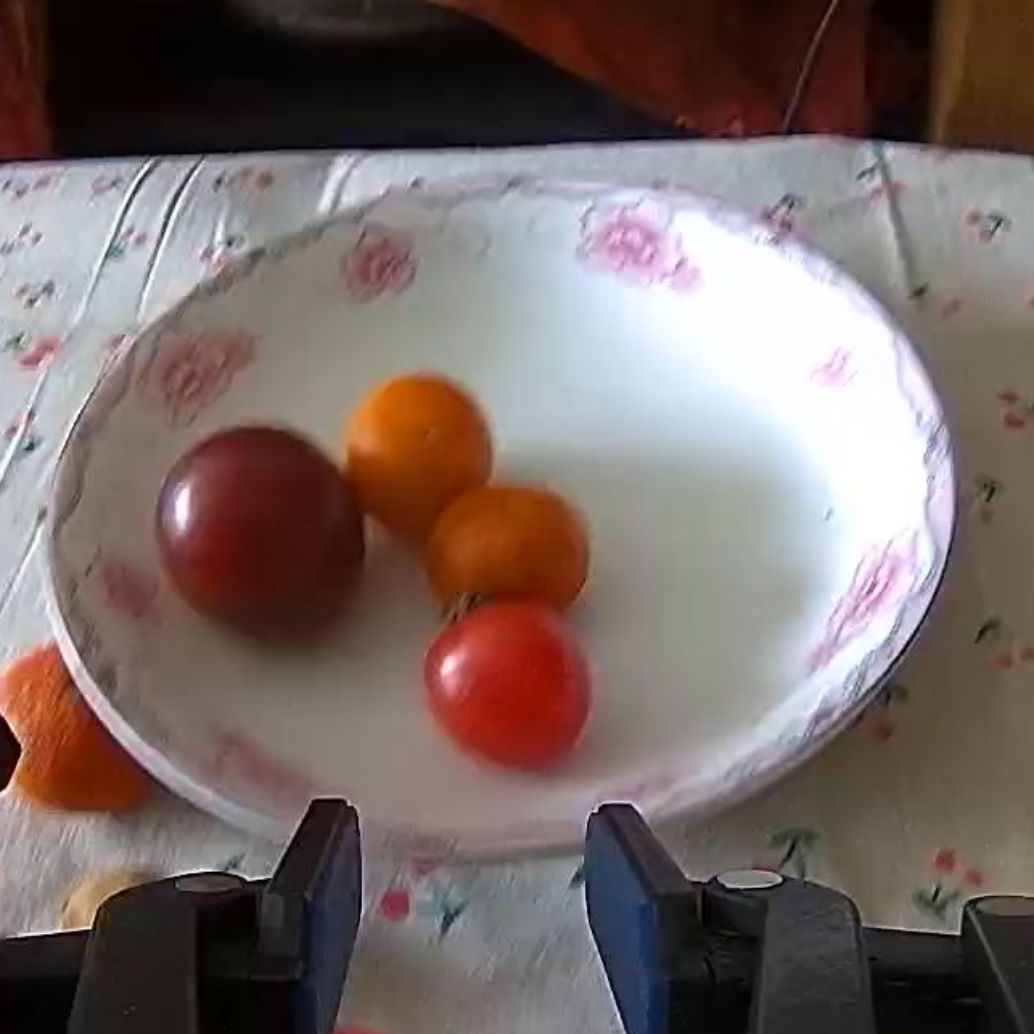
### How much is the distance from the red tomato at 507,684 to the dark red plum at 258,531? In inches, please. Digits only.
2.1

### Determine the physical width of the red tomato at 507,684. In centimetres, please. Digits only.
2.9

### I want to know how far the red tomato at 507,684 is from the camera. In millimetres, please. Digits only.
199

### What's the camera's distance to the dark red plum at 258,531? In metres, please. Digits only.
0.215

